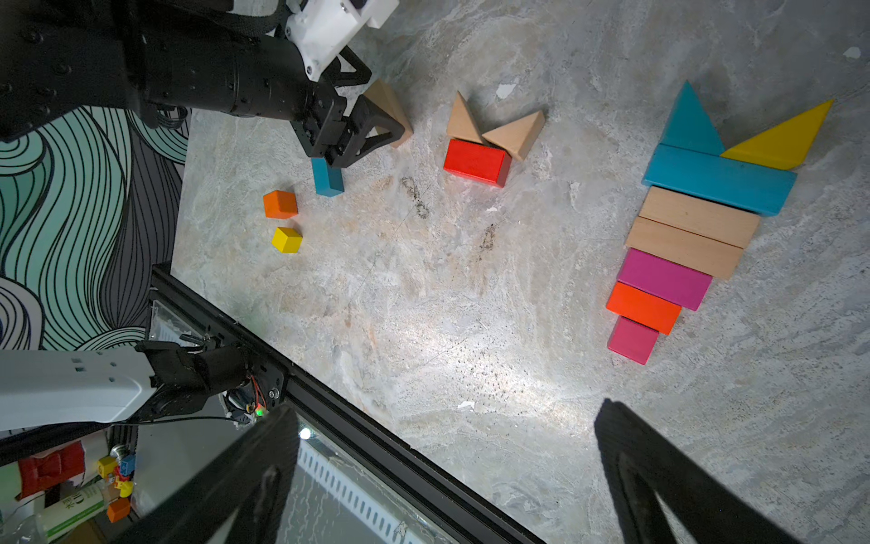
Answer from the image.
lens-to-yellow cube at 288,239 distance (inches): 16.2
hand lateral shift for the pink cube at 632,338 (inches; count right as positive): 6.3
forward distance from the gripper tips along the gripper's axis to the orange cube at 635,304 (inches): 6.3
left/right shift for the orange cube at 635,304 (inches; positive means right): 6.4
the pink cube at 632,338 depth estimate (inches): 10.3
